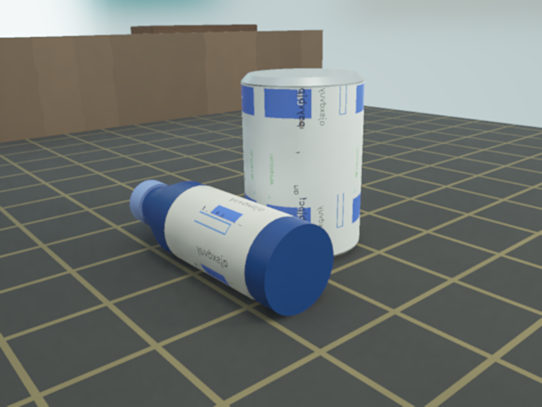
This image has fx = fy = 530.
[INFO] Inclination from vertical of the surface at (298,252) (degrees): 0
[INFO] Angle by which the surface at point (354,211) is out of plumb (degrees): 0
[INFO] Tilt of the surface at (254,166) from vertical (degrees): 0
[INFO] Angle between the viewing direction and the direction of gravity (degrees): 72
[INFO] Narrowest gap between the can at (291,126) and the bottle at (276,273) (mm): 4
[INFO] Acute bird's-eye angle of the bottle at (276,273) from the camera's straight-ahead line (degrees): 41
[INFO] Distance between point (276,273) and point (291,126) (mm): 88
